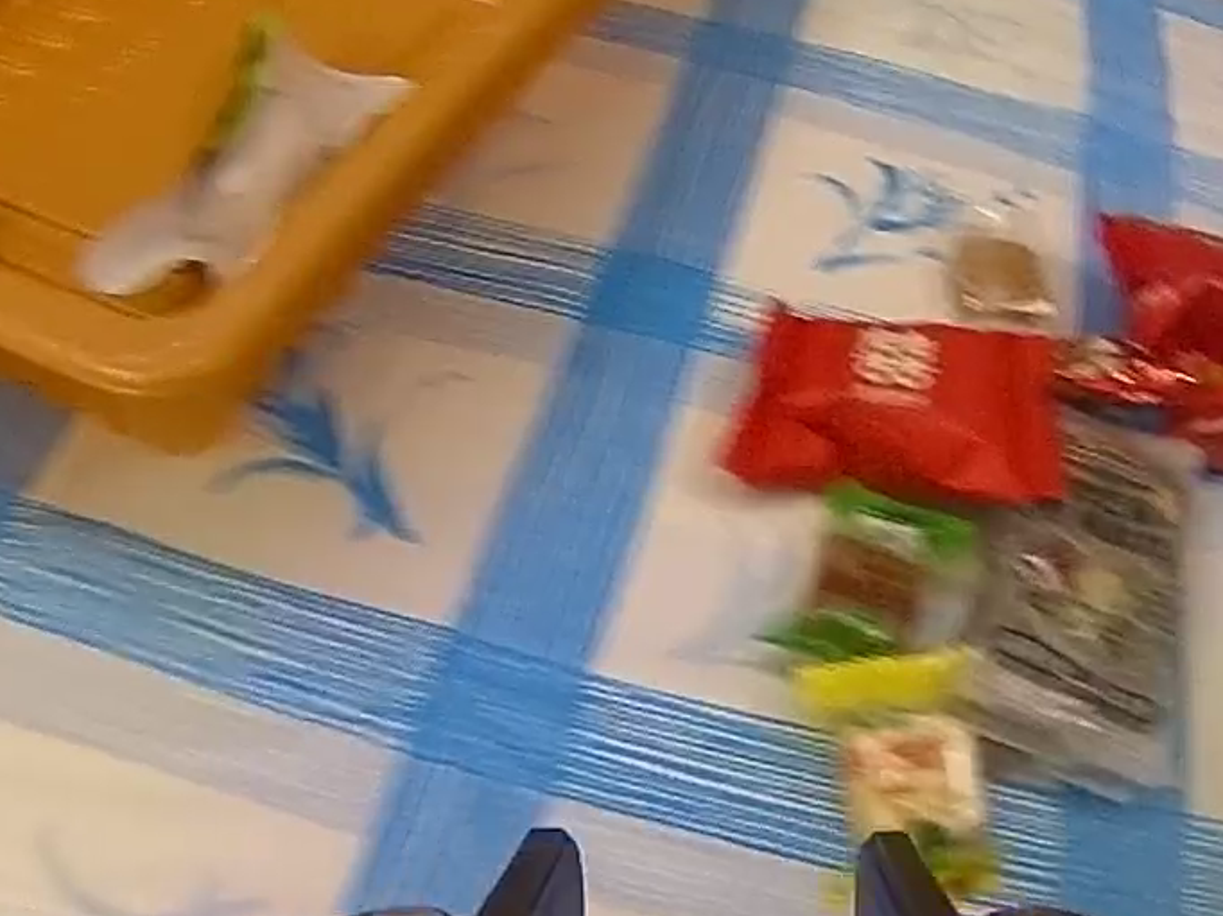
open gripper how much for the red candy at pixel (904, 406)? Answer in a sentence.
Edge to edge, the red candy at pixel (904, 406) spans 1.4 inches.
Measure the red candy at pixel (904, 406) for me, longest side. Answer in a sentence.
From one end to the other, the red candy at pixel (904, 406) is roughly 2.5 inches.
Along the viewing direction, how far away is the red candy at pixel (904, 406)? Answer in a sentence.
The camera sees the red candy at pixel (904, 406) at a depth of 10.3 inches.
